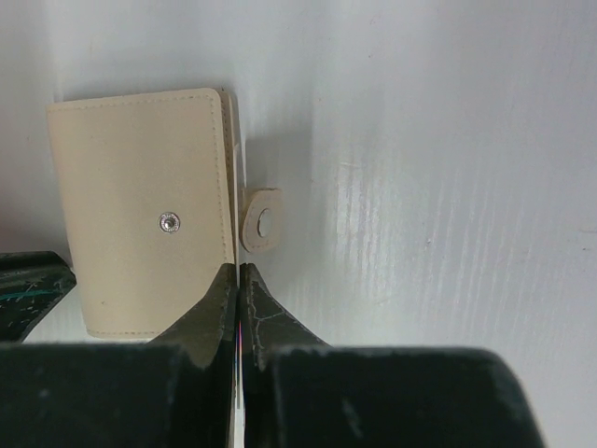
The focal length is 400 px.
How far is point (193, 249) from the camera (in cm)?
16.1
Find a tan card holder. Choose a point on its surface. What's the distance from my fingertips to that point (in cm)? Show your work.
Where the fingertips would meet: at (238, 271), depth ≈ 15.0 cm
Tan card holder: at (141, 145), depth ≈ 15.4 cm
Ahead = object depth - fingertip depth = 15.4 - 15.0 = 0.4 cm
Right of the fingertips ≈ -3.7 cm
Down from the fingertips ≈ -4.8 cm
Straight-line distance = √(ahead² + right² + down²) = √(0.4² + (-3.7)² + (-4.8)²) = 6.1 cm
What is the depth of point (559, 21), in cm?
14.2
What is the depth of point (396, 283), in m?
0.175
